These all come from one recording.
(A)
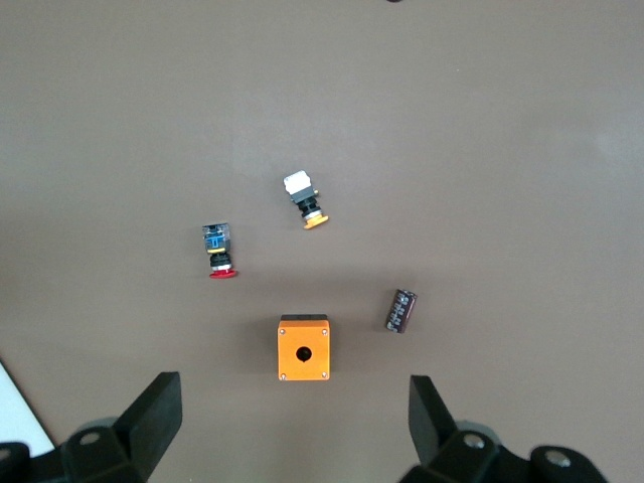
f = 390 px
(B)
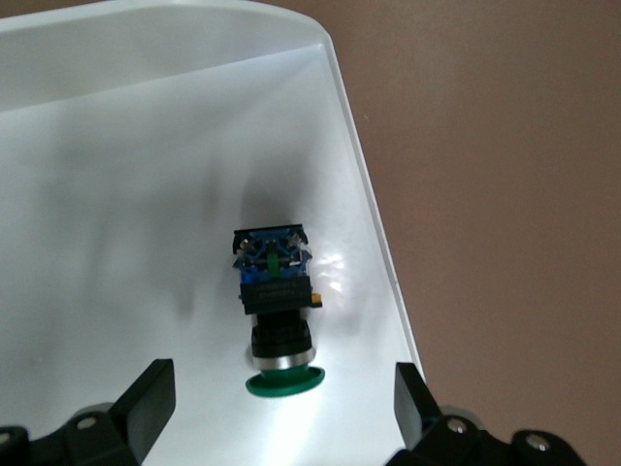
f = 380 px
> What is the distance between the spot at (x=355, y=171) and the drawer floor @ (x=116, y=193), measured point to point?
13.8 cm.
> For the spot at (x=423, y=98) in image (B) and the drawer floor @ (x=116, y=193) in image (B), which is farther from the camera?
The spot at (x=423, y=98) in image (B).
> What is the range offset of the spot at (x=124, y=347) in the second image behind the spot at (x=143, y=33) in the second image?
4.4 cm.
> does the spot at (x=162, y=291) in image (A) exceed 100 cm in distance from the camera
No.
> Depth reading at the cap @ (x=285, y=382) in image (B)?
18.5 cm.
